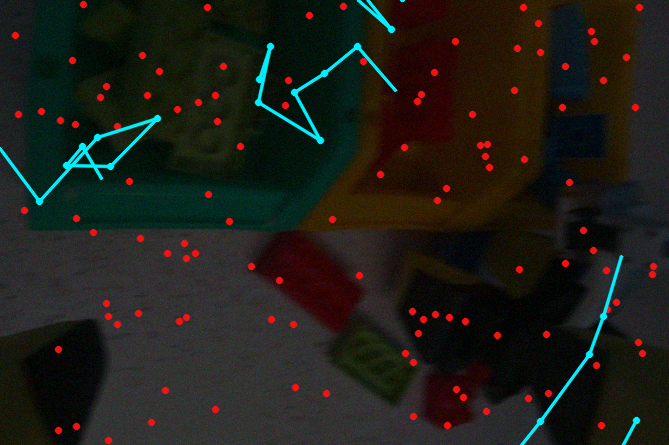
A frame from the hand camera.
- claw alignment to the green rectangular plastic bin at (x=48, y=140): 3 in left; 1 in up
